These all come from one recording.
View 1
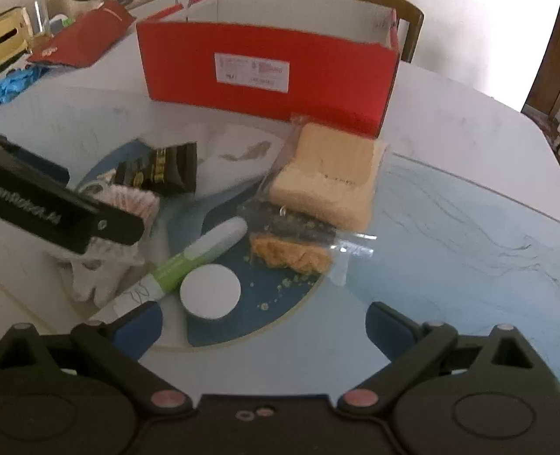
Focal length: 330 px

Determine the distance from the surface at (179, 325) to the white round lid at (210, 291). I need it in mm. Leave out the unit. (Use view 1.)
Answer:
31
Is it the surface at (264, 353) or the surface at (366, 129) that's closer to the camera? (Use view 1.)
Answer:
surface at (264, 353)
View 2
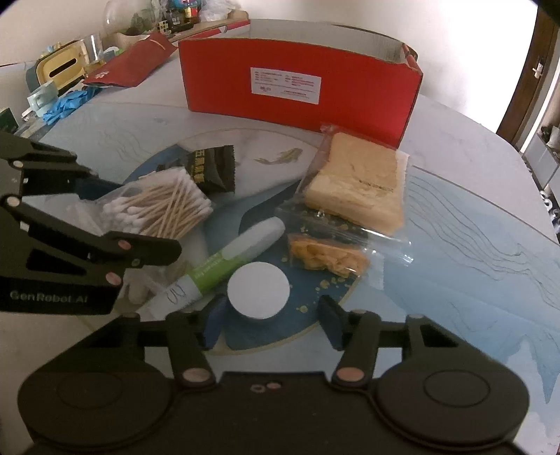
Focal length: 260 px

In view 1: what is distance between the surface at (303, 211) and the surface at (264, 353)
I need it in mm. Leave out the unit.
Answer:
108
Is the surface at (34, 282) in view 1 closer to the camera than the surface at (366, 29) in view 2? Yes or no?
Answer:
yes
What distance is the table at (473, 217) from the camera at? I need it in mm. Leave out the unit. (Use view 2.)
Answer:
218
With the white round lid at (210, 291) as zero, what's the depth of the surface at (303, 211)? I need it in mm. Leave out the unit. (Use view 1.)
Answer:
45
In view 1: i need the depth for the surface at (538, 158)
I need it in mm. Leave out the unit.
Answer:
350
